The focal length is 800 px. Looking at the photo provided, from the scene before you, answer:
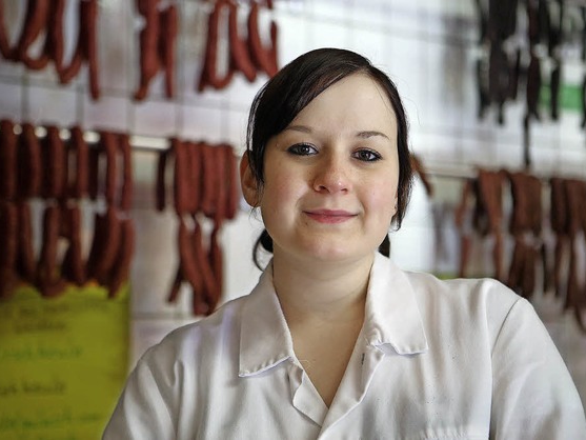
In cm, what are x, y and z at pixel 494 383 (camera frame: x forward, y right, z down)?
(132, 33, 27)

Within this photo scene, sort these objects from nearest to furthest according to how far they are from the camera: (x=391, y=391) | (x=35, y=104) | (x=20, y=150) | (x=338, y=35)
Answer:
(x=391, y=391), (x=20, y=150), (x=35, y=104), (x=338, y=35)

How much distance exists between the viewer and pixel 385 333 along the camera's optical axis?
137 cm

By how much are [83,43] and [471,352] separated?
1.71 m

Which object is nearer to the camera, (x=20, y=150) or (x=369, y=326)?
(x=369, y=326)

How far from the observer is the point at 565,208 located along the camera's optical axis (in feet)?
10.6

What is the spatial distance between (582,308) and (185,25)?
1.96 metres

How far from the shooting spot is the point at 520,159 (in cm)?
371

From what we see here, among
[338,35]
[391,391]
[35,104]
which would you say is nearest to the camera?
[391,391]

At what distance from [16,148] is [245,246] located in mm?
1053

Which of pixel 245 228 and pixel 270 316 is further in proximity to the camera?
pixel 245 228

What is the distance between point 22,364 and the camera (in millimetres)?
2716

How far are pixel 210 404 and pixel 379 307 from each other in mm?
336

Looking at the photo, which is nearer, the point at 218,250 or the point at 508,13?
the point at 218,250

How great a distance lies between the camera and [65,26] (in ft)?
9.31

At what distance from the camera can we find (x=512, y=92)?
3.29 metres

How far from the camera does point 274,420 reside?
1.35 m

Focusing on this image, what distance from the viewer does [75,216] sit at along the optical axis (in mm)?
2441

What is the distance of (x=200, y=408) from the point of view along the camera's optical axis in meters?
1.41

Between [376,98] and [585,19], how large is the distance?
8.01 ft

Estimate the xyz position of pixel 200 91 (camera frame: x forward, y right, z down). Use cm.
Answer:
(274, -32, -44)

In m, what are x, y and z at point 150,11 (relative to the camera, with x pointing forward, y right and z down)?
(2.62, -0.46, -0.68)

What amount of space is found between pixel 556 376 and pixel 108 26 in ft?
7.27
